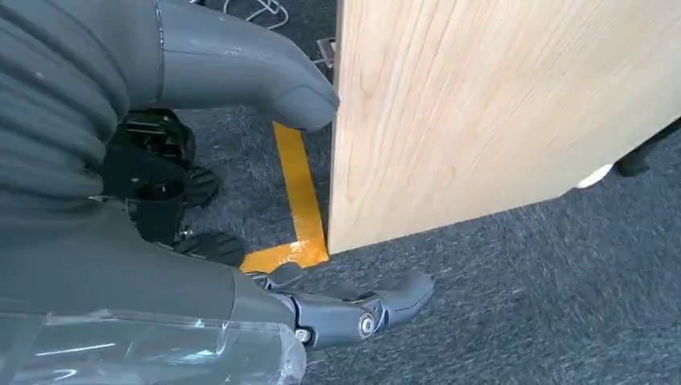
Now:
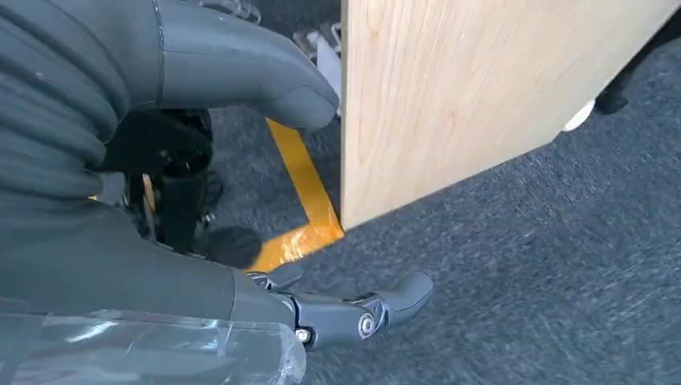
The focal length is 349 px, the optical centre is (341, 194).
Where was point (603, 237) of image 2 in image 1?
[594, 307]
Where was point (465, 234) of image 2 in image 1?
[451, 279]
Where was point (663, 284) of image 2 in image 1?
[649, 369]
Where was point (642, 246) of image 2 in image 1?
[633, 324]
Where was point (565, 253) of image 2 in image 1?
[551, 318]
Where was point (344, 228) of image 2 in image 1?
[330, 252]
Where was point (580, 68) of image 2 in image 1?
[598, 138]
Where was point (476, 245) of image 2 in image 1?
[460, 293]
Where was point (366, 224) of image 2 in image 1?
[353, 252]
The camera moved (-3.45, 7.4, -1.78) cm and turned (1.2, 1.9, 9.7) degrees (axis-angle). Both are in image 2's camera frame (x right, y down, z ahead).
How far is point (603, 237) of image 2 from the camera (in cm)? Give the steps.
Match in image 1: (594, 307)
Lens distortion: small
With the camera's turn undone = (594, 307) rotated by (-1.2, -1.9, -9.7) degrees = (594, 270)
Parallax in y = 270 - 237 = 33 px
Pixels from centre = 270 - 194 = 76 px
Depth = (focal length * move down - pixels from centre * move ahead) / parallax = (349 * 7.4 - 76 * (-1.78)) / 33 = (2582.6 - (-135.28)) / 33 = 2717.88 / 33 = 82.4 cm
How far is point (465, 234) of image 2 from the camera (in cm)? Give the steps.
Match in image 1: (451, 279)
Lens distortion: small
With the camera's turn undone = (451, 279) rotated by (-1.2, -1.9, -9.7) degrees = (452, 267)
Parallax in y = 267 - 234 = 33 px
Pixels from centre = 267 - 194 = 73 px
Depth = (focal length * move down - pixels from centre * move ahead) / parallax = (349 * 7.4 - 73 * (-1.78)) / 33 = (2582.6 - (-129.94)) / 33 = 2712.54 / 33 = 82.2 cm
